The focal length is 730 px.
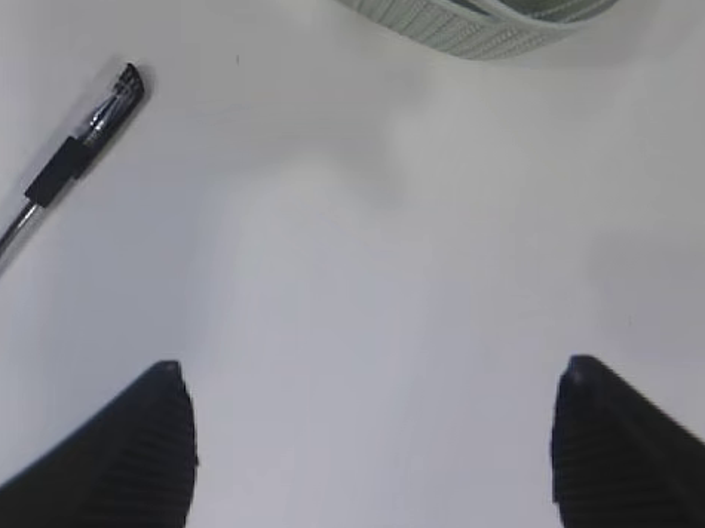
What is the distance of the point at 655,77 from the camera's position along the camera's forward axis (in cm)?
34.5

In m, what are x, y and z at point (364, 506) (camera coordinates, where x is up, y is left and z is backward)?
(-0.105, -0.005, -0.322)

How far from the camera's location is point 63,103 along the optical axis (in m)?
0.305

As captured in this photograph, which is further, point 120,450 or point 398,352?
point 398,352

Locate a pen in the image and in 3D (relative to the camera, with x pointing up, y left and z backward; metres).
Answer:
(28, 211), at (0.022, 0.130, -0.300)

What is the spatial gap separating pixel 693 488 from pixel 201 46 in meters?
0.281

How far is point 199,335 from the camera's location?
31.2 cm

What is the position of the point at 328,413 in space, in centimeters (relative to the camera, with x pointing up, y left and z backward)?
(-6.4, 1.0, -32.0)

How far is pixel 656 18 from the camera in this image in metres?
0.346

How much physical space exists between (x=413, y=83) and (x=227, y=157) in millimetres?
90

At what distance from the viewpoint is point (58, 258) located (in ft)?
0.998

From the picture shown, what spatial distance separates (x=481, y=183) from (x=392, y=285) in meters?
0.063

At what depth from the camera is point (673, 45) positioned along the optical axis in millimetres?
347

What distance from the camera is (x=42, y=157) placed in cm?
30.3

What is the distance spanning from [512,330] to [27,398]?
207mm

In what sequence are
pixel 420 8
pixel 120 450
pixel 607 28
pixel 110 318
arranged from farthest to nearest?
pixel 607 28 → pixel 110 318 → pixel 420 8 → pixel 120 450

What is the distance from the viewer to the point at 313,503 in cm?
31.9
